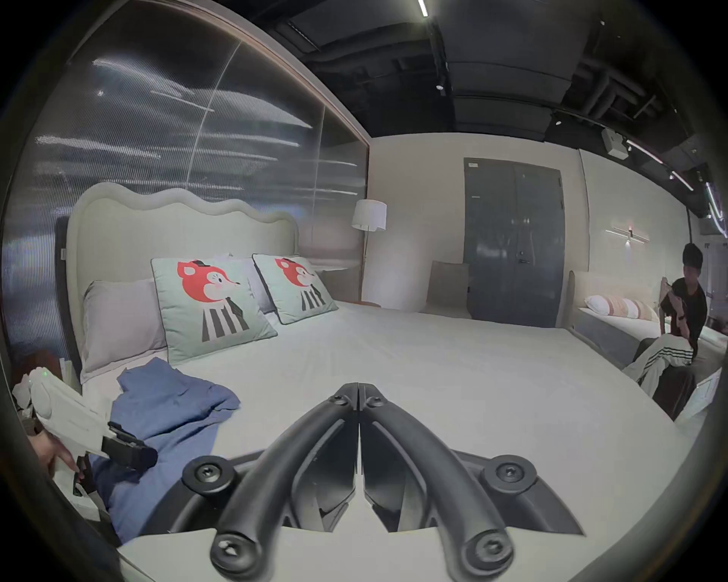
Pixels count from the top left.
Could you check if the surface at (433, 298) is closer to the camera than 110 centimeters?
No
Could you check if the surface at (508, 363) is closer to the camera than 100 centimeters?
Yes
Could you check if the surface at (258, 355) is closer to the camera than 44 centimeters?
No
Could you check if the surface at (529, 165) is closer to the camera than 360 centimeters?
Yes
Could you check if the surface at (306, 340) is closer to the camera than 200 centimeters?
Yes
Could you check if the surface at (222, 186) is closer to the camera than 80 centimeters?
No
